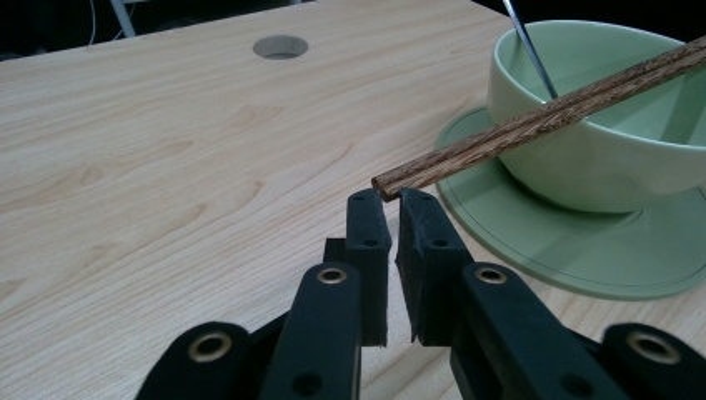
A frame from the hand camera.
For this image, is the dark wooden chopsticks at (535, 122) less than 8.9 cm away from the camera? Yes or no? no
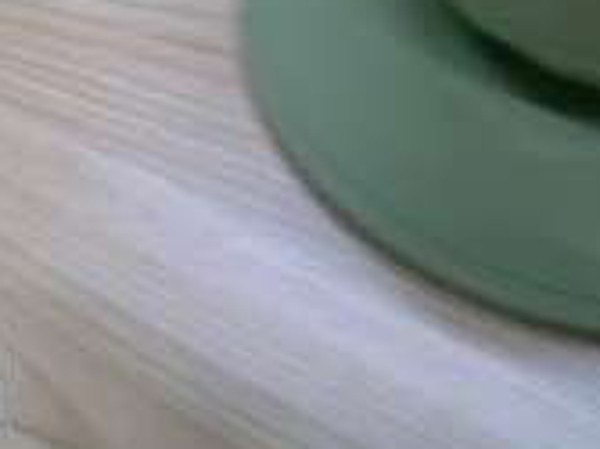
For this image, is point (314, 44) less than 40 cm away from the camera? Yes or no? yes
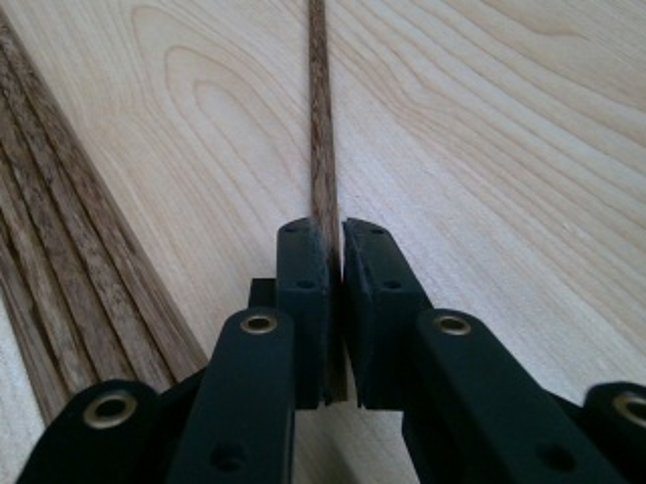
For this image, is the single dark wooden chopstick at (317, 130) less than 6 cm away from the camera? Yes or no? no
